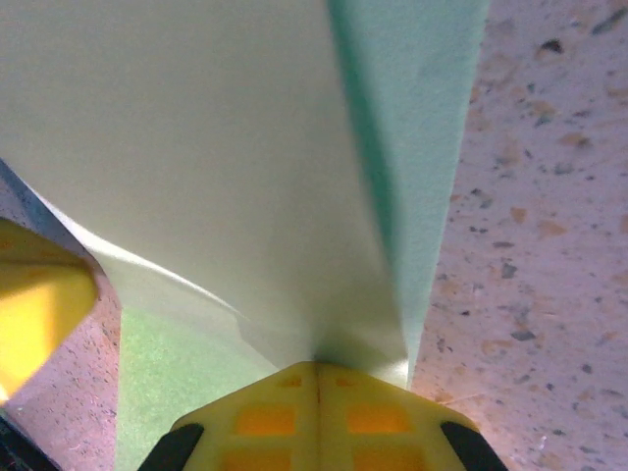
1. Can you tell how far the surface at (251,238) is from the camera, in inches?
3.3 inches
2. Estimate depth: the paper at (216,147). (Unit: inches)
3.1 inches
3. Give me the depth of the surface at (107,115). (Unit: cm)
9.3 centimeters
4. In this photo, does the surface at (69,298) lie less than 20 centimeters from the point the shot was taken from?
Yes
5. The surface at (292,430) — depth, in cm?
6.4 centimeters
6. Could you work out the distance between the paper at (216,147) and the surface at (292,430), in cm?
5.5 centimeters
